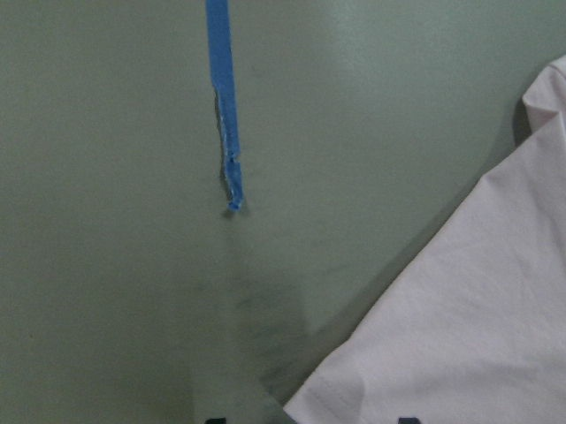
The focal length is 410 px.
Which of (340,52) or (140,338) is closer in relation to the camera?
(140,338)

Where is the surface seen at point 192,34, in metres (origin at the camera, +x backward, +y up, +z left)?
(-0.183, 0.080, 0.041)

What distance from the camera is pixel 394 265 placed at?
18.6cm

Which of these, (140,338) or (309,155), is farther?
(309,155)

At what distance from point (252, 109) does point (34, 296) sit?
0.385 ft

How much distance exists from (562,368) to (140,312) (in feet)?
0.63

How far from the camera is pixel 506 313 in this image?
7.44 inches

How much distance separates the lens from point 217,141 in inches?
7.06

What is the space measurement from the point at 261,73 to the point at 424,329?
0.443 feet

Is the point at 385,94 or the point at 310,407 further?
the point at 385,94

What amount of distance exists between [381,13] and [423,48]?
2.6cm

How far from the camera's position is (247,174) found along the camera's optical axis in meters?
0.18

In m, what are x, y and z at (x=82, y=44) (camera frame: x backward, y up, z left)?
(-0.175, 0.073, 0.086)

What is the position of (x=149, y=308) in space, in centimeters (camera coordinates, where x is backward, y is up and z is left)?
(-16.6, -3.8, 5.4)

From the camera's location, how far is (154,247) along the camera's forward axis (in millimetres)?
170

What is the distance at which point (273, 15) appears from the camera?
0.19 metres

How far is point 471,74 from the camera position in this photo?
7.99 inches

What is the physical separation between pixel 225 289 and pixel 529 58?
0.624 feet

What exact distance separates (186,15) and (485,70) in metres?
0.15

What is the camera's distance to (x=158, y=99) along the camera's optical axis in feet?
0.58

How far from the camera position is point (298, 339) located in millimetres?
174
